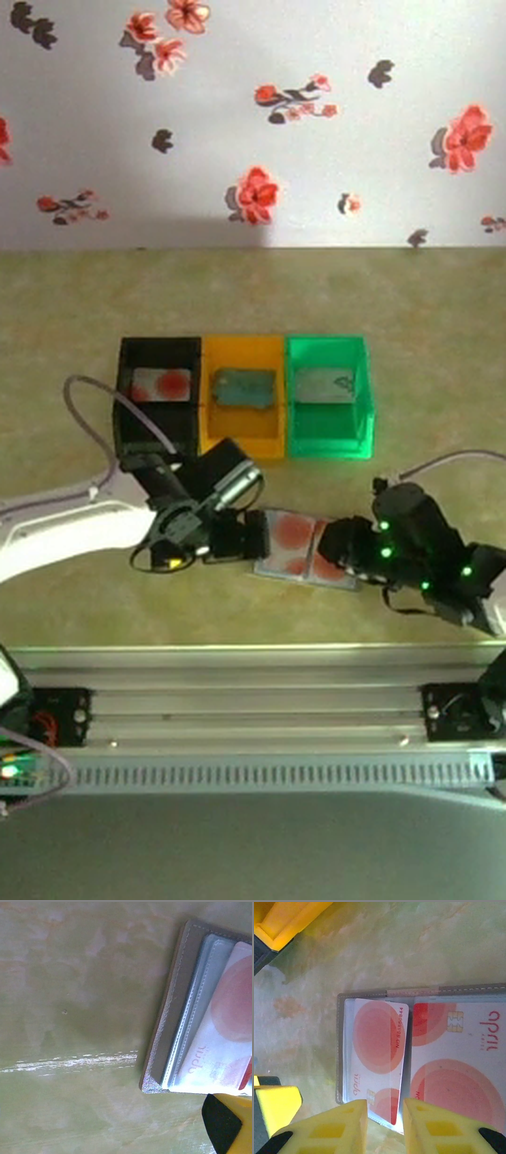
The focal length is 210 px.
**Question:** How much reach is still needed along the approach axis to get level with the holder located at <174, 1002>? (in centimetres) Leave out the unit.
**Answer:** 4.5

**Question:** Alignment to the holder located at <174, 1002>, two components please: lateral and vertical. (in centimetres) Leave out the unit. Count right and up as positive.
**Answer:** [4.2, 2.4]

